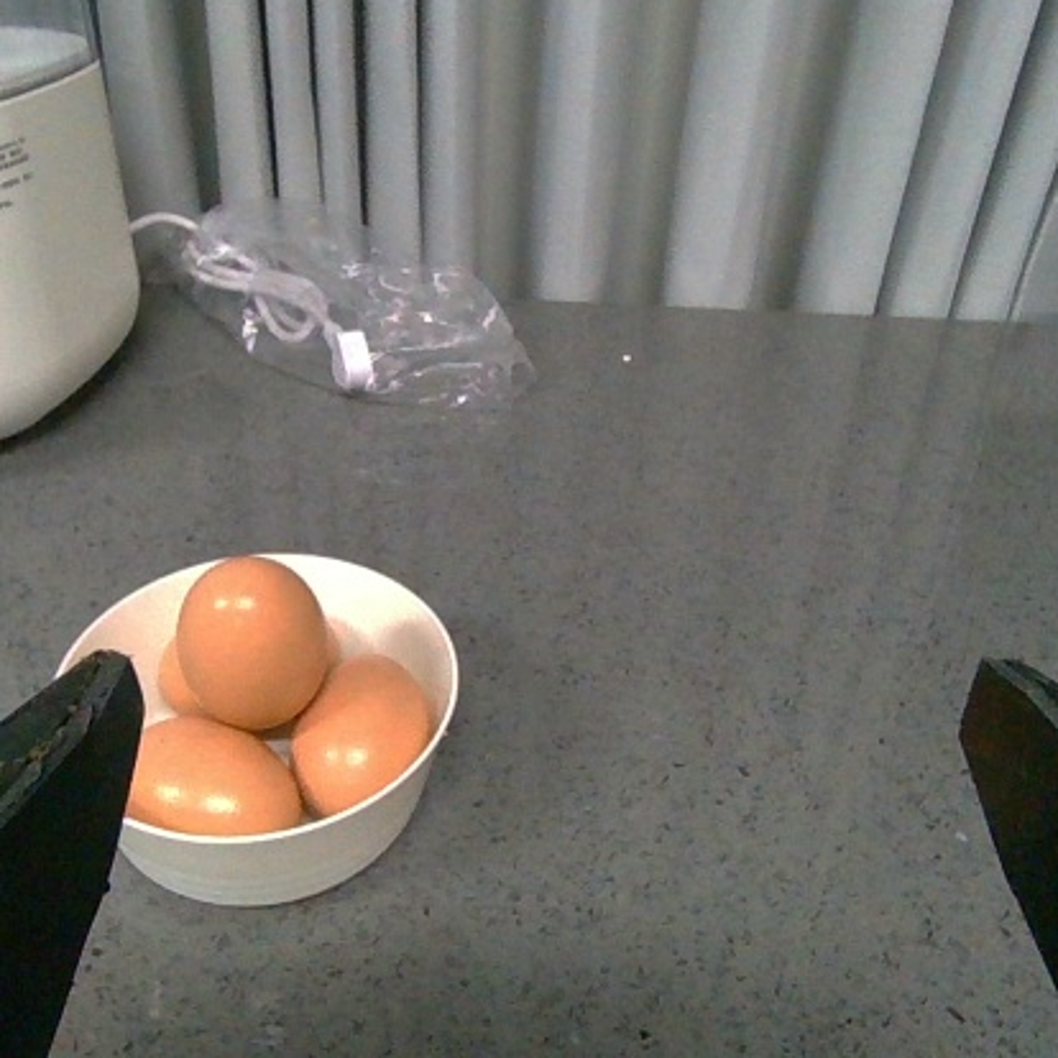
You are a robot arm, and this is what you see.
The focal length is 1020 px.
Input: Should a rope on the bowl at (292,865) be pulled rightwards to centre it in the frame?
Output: Yes
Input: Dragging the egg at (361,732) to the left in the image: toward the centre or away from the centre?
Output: Away from the centre
